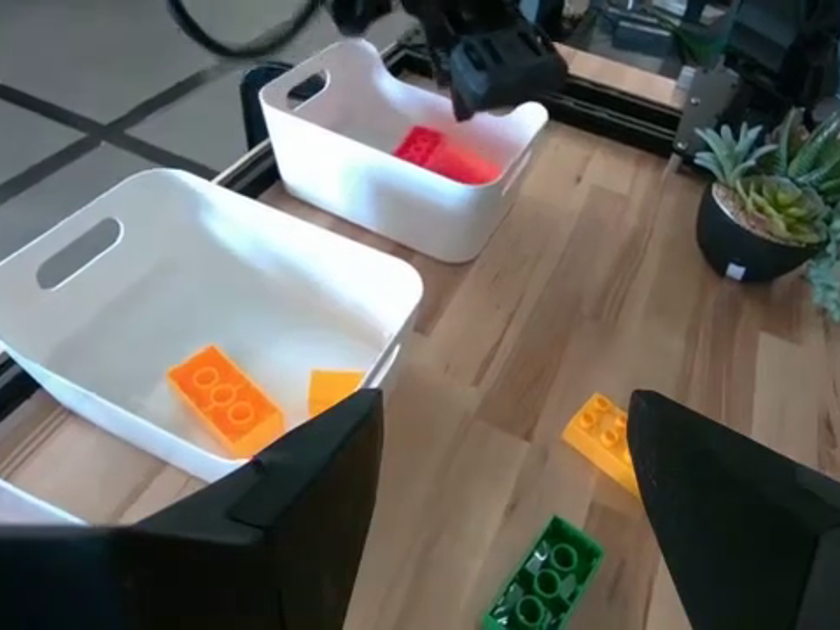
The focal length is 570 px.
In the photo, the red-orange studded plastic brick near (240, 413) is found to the left of the gripper.
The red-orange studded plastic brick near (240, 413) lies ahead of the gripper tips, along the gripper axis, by 17.9 cm.
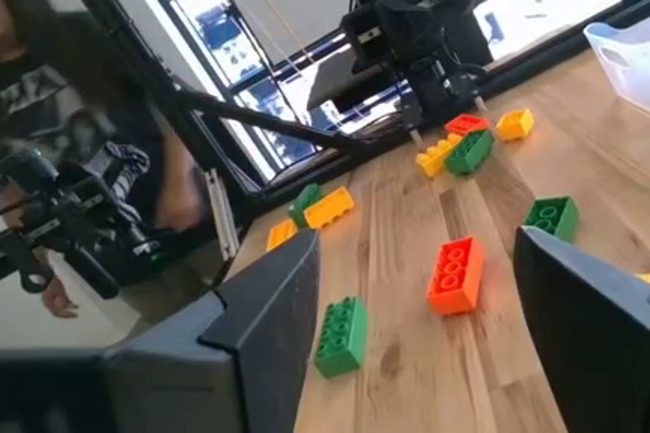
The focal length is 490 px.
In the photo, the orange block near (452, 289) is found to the right of the gripper.
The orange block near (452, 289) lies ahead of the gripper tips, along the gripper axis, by 21.2 cm.
